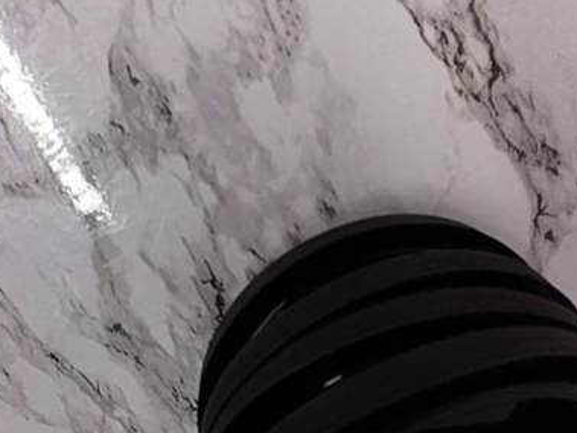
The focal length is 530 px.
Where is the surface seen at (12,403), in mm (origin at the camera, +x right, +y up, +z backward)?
(-83, -55, -136)

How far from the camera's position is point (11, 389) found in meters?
0.134

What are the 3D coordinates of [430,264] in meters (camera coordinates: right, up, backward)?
(0.024, -0.008, -0.087)

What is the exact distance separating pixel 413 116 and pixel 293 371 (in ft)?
0.224

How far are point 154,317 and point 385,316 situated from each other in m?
0.073

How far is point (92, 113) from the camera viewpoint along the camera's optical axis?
0.370ft

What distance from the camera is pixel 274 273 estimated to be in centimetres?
11.8

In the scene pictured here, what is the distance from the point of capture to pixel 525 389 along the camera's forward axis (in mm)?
66

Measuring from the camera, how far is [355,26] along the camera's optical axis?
111 millimetres

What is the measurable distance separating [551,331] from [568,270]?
74mm

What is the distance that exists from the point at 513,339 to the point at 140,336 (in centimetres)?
9.5

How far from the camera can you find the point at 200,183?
120 millimetres

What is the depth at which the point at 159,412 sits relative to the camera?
139 millimetres

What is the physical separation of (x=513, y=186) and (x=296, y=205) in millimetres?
55

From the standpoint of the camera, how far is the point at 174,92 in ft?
0.370

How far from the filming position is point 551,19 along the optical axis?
11.2 centimetres

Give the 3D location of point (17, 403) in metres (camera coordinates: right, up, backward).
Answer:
(-0.081, -0.055, -0.136)
